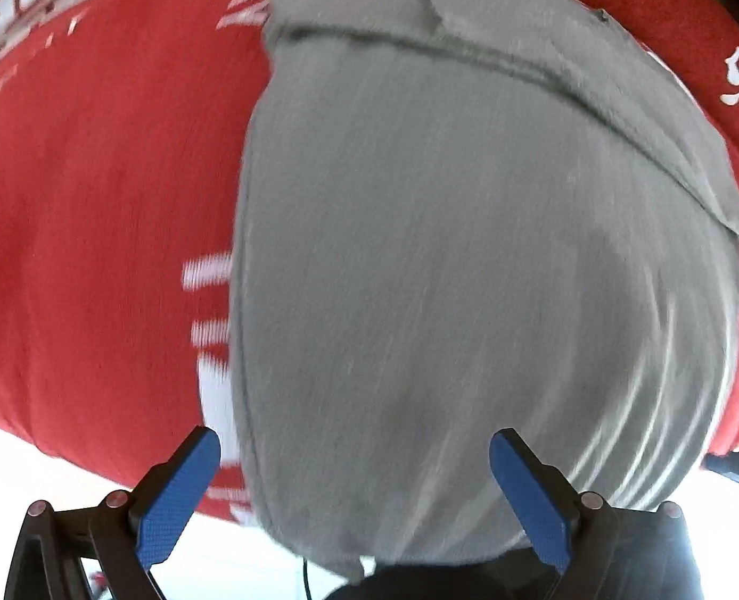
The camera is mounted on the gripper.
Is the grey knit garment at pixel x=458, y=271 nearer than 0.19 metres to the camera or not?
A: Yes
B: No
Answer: A
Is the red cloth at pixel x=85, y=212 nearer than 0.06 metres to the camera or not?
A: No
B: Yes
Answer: A
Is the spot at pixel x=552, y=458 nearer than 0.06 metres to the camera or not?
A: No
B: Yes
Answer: A
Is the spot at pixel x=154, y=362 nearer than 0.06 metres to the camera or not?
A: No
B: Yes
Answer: A
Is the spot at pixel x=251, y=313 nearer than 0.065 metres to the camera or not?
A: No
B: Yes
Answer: A
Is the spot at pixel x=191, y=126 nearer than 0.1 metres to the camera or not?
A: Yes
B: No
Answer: B
